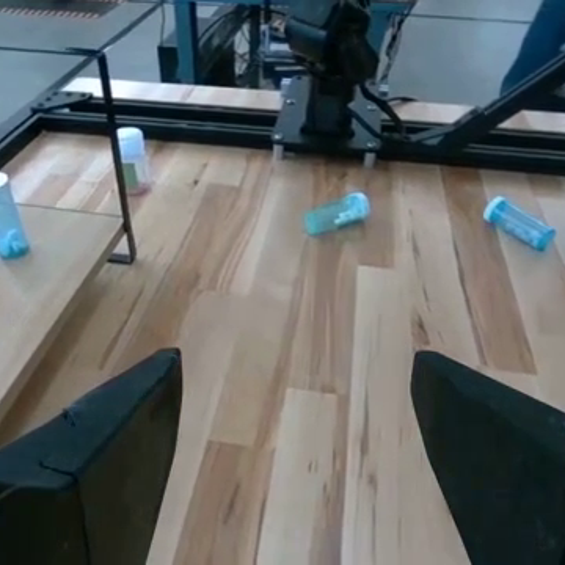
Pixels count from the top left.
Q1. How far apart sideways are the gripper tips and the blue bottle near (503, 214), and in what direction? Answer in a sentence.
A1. With respect to the gripper tips, the lateral displacement of the blue bottle near (503, 214) is 22.1 cm right.

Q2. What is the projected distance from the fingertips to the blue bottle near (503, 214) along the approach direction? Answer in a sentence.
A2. The remaining forward travel before the fingers are even with the blue bottle near (503, 214) is 38.4 cm.

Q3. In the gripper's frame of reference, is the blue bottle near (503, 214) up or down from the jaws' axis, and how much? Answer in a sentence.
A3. In gripper coordinates, the vertical correction needed to align with the blue bottle near (503, 214) is 4.5 cm down.

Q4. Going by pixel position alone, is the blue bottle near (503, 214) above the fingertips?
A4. Yes.

